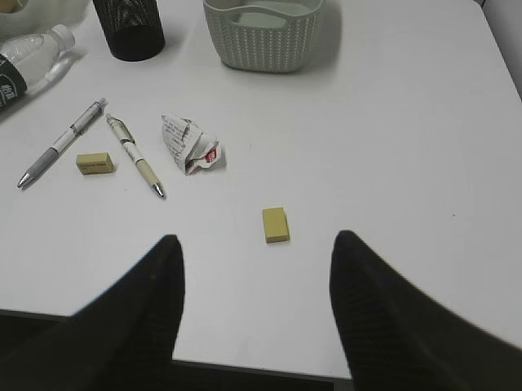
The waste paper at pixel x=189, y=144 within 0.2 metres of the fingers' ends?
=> No.
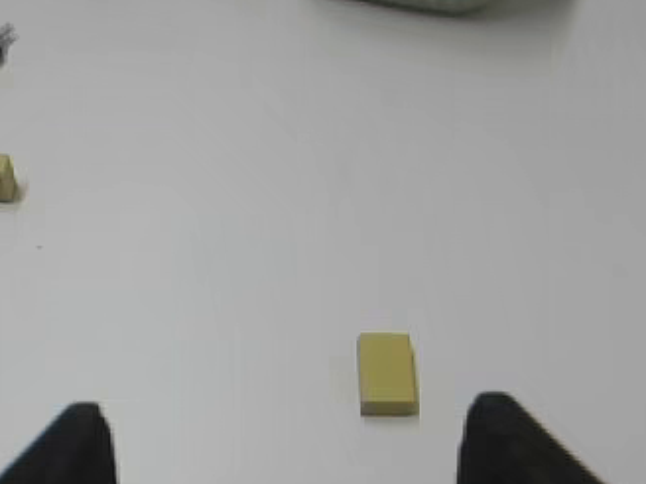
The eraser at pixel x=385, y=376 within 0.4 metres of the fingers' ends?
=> Yes.
